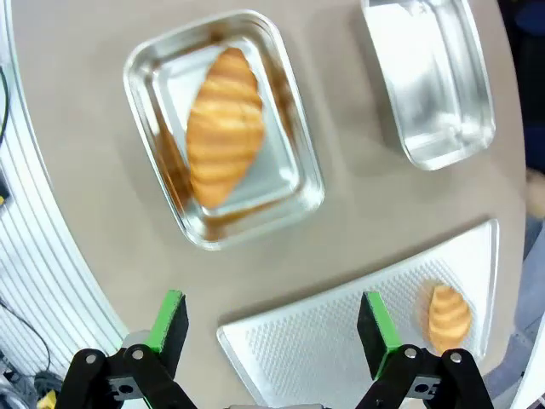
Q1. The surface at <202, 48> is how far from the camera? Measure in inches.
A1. 10.0 inches

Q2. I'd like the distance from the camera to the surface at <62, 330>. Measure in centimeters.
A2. 48.4 centimeters

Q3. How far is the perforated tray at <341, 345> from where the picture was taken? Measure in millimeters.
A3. 386 millimeters

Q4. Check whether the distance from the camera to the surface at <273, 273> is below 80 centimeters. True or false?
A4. true

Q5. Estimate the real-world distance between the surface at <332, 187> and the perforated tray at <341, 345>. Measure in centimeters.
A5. 22.0 centimeters

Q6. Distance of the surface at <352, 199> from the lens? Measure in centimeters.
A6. 32.5 centimeters

